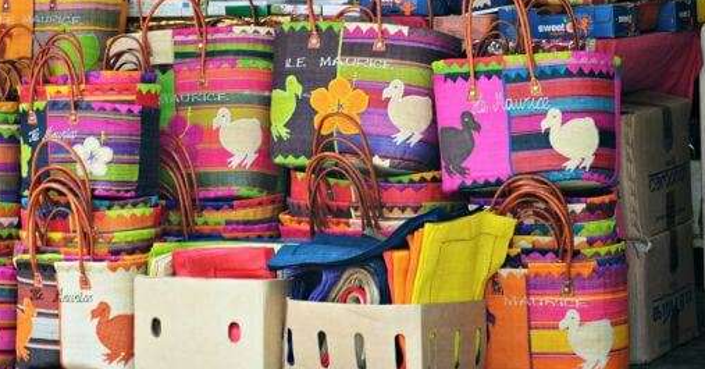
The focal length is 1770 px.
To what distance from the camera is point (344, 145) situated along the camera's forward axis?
5.88 metres

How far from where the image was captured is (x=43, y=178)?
235 inches

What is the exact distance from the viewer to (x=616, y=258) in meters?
5.65

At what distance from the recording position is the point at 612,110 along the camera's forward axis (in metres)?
5.62

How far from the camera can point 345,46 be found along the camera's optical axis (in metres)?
5.91

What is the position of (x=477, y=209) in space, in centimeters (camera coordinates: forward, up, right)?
(573, -8, 40)

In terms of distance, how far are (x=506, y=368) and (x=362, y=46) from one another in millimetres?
1158

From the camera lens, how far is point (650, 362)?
6085 millimetres

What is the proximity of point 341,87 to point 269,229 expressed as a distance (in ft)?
2.20

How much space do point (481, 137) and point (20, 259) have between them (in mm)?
1625

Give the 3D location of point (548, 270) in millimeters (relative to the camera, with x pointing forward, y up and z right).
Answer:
(5586, -271, 616)

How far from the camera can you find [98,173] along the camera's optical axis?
232 inches

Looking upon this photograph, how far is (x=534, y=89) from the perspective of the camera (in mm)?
5545

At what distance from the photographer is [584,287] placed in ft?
18.3

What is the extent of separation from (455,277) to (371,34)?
92 centimetres

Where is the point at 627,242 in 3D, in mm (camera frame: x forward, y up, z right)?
(6074, -199, 939)

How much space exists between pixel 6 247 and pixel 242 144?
90cm

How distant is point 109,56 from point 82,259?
0.94 m
